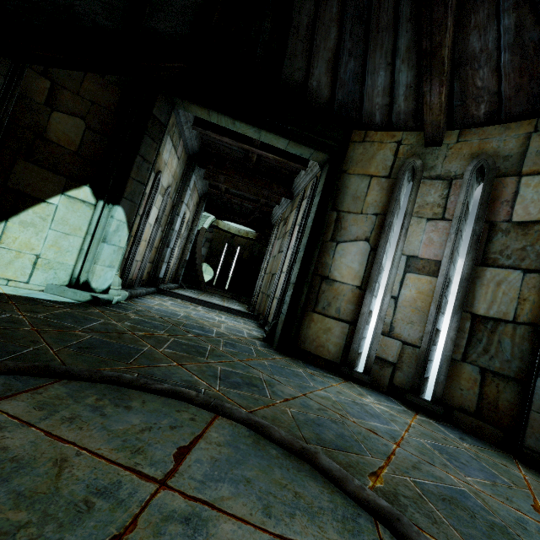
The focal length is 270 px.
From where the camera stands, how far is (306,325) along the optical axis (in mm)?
4551

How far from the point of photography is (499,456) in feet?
9.09

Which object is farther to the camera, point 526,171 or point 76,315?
point 526,171

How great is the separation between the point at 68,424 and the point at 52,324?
5.94 ft

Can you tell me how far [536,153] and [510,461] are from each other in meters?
3.67

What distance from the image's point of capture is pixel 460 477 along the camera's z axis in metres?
2.07

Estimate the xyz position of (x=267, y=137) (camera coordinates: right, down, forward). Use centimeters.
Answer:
(-5, -241, 490)

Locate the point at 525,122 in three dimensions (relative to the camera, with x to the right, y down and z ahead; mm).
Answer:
(3458, -1995, 3658)

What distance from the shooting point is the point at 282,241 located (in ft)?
26.5

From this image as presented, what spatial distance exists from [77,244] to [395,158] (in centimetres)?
525

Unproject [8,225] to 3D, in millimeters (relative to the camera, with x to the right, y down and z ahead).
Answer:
(-3487, -592, 3605)

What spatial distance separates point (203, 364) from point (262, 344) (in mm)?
2040

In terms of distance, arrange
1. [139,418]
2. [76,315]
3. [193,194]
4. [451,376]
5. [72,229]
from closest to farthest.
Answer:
[139,418]
[76,315]
[451,376]
[72,229]
[193,194]

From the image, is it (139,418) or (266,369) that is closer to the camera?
(139,418)

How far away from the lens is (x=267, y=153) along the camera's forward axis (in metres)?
6.50

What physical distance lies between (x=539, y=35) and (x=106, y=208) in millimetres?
5608

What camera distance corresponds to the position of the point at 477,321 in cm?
346

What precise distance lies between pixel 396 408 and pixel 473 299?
1752mm

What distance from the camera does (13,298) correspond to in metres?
3.22

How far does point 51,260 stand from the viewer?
3.93 metres

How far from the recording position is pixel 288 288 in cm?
525

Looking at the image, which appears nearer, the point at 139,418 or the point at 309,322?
the point at 139,418

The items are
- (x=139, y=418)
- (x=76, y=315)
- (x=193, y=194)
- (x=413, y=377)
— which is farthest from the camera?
(x=193, y=194)
